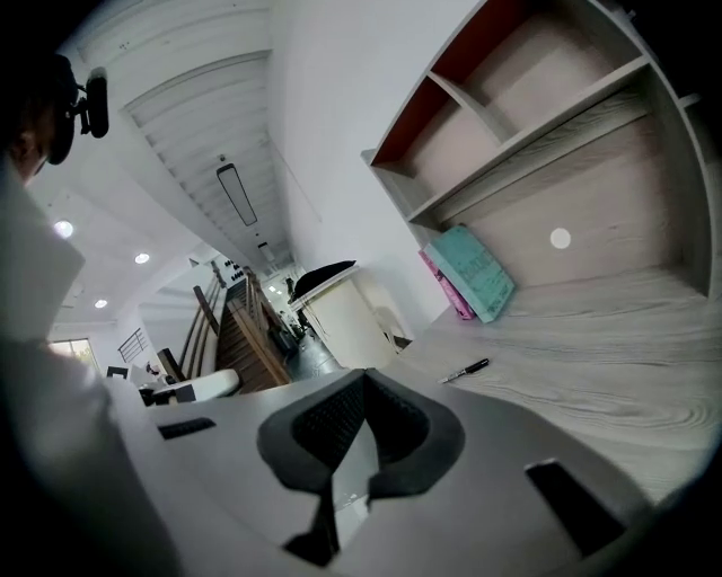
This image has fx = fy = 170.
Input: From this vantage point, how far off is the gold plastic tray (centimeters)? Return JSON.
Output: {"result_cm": null}
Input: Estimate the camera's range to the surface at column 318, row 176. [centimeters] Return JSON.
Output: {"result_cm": 103.4}
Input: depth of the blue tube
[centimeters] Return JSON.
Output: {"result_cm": null}
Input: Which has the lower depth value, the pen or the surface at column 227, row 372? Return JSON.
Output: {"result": "surface at column 227, row 372"}
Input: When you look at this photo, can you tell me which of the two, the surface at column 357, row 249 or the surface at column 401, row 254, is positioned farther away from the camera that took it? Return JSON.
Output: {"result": "surface at column 357, row 249"}
